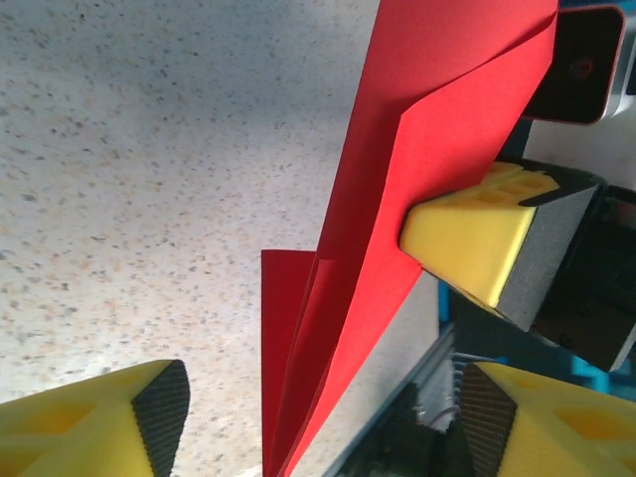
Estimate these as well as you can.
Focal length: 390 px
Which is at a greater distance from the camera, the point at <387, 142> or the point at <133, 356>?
the point at <133, 356>
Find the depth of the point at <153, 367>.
around 83 millimetres
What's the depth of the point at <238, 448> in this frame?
around 273 millimetres
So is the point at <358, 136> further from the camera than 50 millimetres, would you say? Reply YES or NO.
YES
